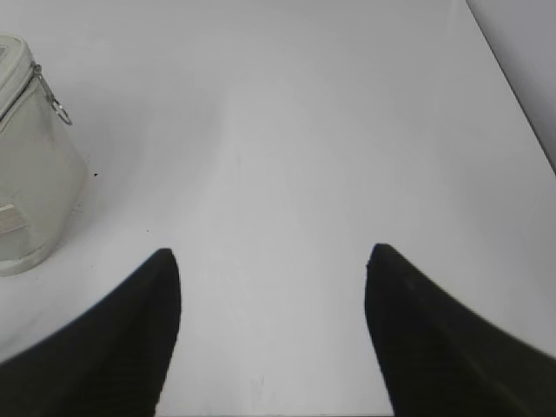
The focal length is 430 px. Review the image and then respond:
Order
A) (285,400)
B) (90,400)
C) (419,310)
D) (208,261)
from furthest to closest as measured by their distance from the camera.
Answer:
(208,261) > (285,400) > (419,310) > (90,400)

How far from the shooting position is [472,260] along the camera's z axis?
14.75 inches

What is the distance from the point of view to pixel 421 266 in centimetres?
37.0

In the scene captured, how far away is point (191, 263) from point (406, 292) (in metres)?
0.30

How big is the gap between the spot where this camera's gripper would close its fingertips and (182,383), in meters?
0.23

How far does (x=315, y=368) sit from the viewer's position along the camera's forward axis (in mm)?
319

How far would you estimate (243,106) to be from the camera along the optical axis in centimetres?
48.5

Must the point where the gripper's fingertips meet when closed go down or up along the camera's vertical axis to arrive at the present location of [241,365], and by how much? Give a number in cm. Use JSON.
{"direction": "down", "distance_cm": 10.3}

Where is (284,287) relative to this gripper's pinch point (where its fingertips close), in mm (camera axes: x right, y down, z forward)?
(5, 54, 234)

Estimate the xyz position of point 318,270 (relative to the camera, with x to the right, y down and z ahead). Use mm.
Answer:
(33, 67, 366)

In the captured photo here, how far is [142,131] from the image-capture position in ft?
1.50

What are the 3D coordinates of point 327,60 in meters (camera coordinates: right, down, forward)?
(0.060, -0.166, 0.537)

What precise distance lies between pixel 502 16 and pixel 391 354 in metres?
0.60

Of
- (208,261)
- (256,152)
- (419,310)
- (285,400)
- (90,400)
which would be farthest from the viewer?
(256,152)

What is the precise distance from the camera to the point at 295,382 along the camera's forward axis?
313 mm

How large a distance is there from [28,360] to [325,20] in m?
0.59

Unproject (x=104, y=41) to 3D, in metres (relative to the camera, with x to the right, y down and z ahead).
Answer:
(-0.224, -0.194, 0.550)

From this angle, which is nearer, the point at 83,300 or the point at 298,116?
the point at 83,300

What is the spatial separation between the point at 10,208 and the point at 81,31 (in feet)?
1.12

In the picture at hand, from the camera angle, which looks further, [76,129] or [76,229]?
[76,129]

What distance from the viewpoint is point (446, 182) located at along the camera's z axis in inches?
16.71

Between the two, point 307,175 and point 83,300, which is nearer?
point 83,300

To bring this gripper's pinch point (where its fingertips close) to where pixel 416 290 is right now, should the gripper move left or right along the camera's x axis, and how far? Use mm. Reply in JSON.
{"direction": "right", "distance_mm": 30}

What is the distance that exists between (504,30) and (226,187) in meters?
0.43

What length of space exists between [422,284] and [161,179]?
360 millimetres

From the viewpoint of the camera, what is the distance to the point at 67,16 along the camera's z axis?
58.2 cm

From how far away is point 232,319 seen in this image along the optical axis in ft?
1.11
